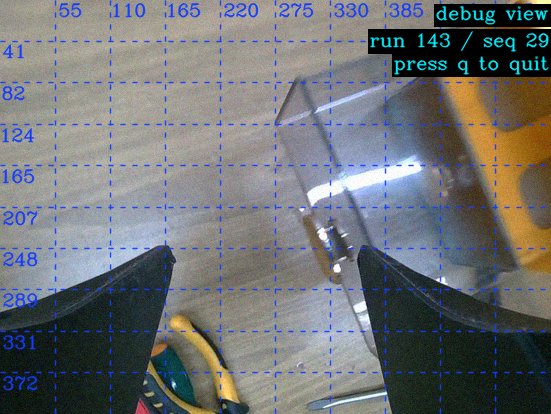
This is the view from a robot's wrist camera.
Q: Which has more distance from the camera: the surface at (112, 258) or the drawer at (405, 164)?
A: The drawer at (405, 164)
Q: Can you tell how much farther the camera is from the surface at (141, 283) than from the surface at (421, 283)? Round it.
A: Approx. 2 cm
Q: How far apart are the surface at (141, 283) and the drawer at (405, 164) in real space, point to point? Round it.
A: Approx. 26 cm
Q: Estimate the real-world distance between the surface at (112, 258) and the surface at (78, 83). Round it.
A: Approx. 14 cm
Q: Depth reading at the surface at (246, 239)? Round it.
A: Approx. 28 cm
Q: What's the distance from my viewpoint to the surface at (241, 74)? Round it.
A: Approx. 29 cm
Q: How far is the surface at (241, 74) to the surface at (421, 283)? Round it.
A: Approx. 25 cm
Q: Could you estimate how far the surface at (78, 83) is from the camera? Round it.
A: Approx. 26 cm
